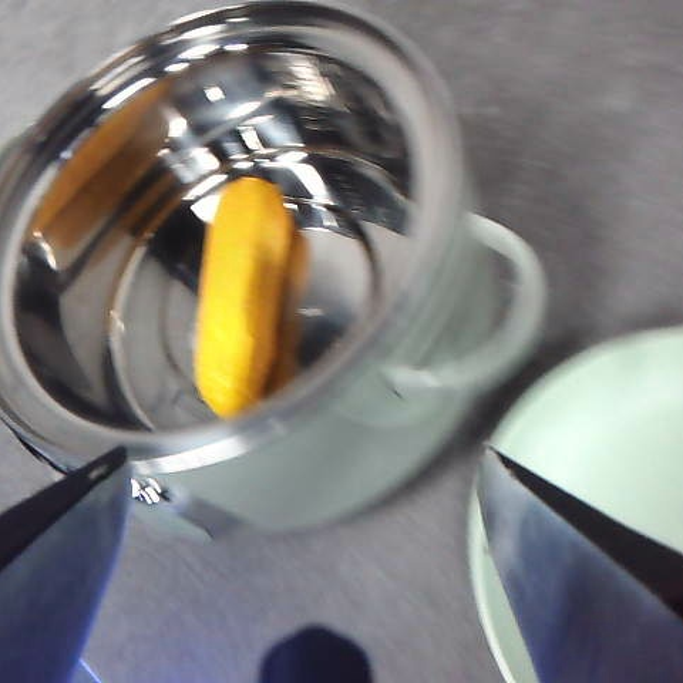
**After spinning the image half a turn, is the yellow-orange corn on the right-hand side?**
yes

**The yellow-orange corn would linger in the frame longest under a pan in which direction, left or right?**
left

